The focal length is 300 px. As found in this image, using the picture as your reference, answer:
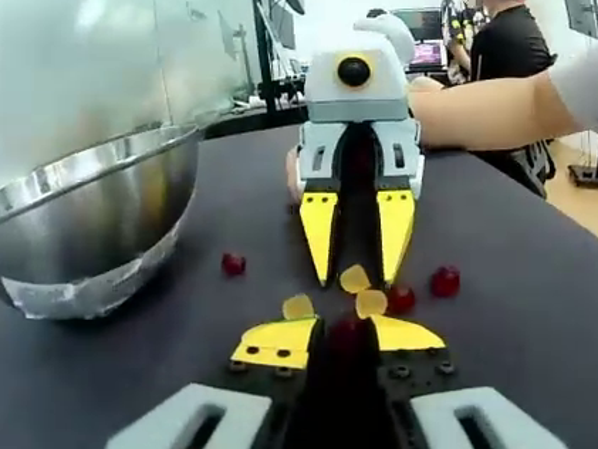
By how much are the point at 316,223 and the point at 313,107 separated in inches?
3.65

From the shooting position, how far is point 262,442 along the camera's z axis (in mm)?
51

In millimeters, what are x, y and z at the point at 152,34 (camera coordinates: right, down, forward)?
(-555, -655, 830)

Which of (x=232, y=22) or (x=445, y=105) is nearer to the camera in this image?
(x=445, y=105)

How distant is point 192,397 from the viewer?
62mm

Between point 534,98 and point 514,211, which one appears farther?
point 534,98

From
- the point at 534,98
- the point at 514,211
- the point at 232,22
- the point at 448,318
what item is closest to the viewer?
the point at 448,318

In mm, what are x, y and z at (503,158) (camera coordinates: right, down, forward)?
(655, -202, 788)

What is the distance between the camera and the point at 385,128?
0.208 m

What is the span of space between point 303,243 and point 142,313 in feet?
0.393

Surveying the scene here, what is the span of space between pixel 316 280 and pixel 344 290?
0.064ft

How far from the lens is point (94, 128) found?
637 mm

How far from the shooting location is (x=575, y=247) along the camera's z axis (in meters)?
0.129

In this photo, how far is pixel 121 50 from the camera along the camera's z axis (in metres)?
0.680

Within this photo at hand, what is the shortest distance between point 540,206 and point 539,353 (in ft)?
0.497

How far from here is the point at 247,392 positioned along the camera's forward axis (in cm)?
6.7

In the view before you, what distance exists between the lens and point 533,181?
0.788 metres

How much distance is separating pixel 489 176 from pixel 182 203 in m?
0.274

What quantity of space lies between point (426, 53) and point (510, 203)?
10.937ft

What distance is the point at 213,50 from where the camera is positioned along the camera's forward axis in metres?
1.444

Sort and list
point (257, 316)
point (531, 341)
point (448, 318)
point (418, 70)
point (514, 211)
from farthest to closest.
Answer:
1. point (418, 70)
2. point (514, 211)
3. point (257, 316)
4. point (448, 318)
5. point (531, 341)

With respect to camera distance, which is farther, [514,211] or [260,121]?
[260,121]

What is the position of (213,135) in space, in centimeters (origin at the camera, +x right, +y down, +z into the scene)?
(-39.0, -38.8, 127.1)
